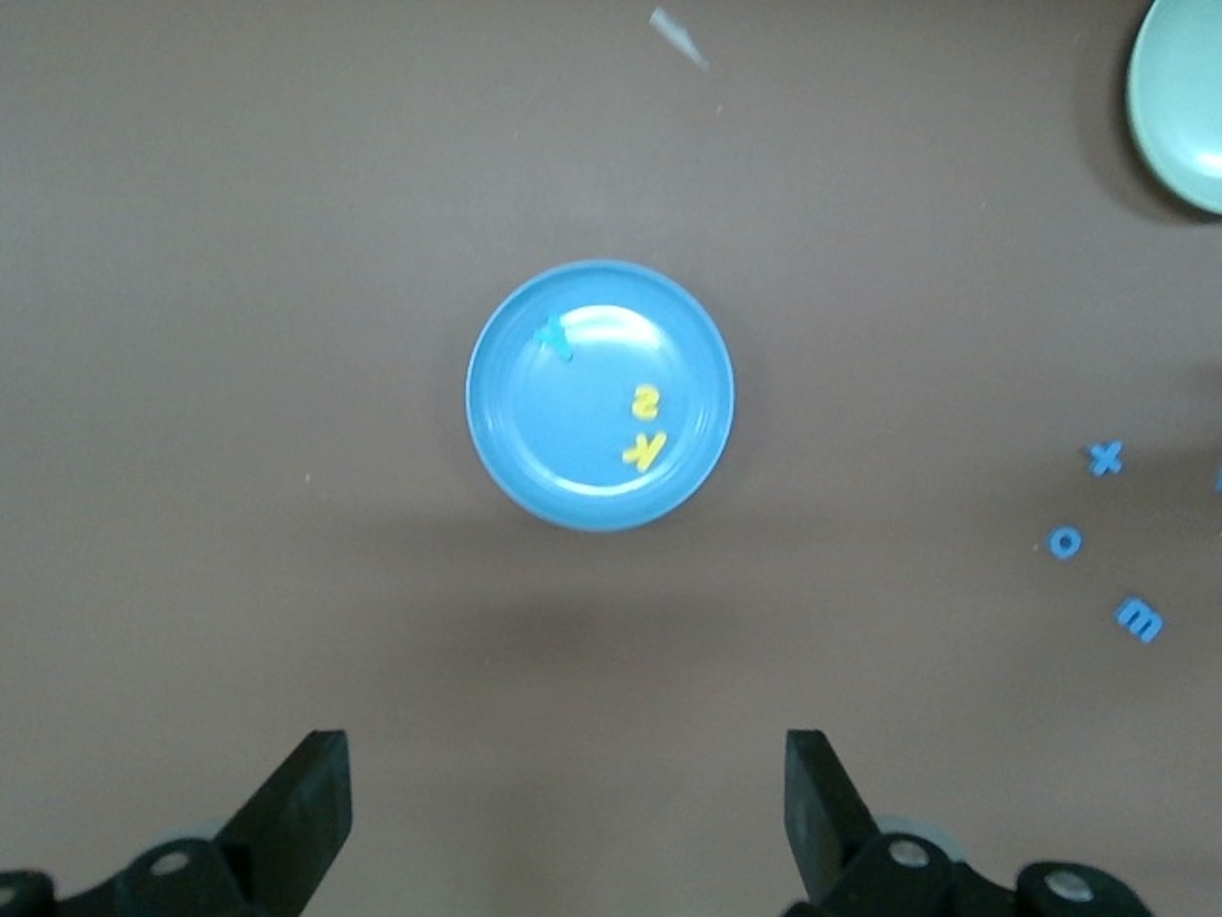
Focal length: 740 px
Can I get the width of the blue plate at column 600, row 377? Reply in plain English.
19.7 centimetres
